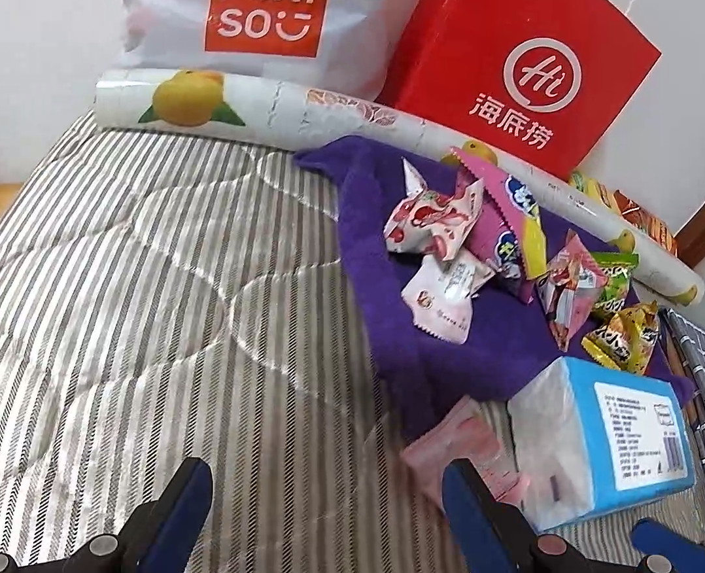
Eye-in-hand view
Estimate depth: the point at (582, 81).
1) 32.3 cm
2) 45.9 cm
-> 1
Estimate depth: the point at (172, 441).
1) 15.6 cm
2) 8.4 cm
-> 1
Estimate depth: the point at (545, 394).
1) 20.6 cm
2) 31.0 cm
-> 1
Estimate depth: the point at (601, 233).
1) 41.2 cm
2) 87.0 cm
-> 1
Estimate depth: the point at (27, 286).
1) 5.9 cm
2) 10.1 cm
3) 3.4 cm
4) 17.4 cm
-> 4
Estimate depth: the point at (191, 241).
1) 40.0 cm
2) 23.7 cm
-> 2
